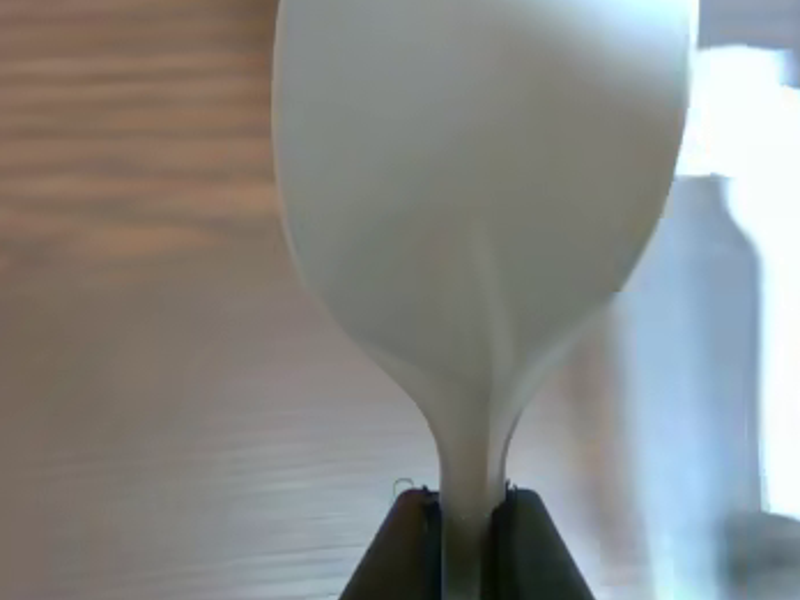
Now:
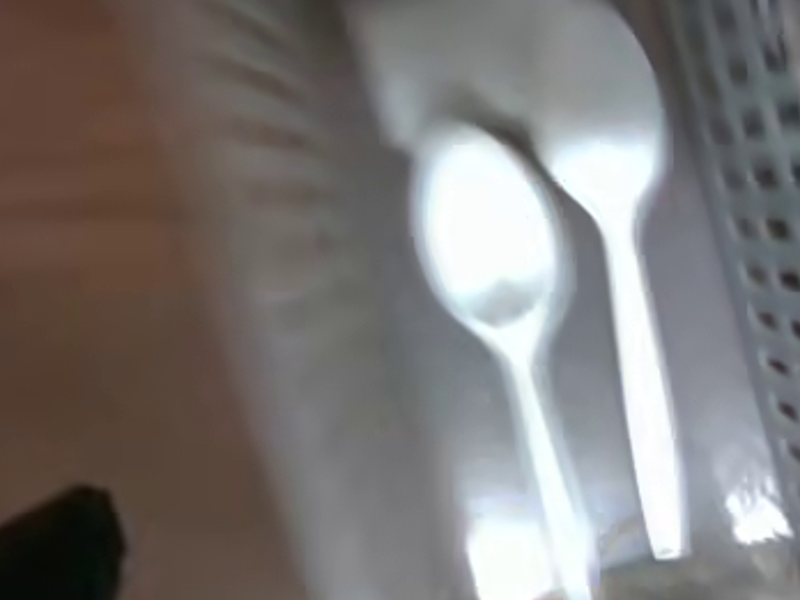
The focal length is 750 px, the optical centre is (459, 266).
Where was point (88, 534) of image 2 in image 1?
on the gripper
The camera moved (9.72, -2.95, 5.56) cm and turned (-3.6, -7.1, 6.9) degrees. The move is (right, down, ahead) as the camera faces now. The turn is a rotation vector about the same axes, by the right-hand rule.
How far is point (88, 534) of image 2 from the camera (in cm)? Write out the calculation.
Same point in image 1: it moves with the camera, so can't triangulate
Depth: about 8.9 cm
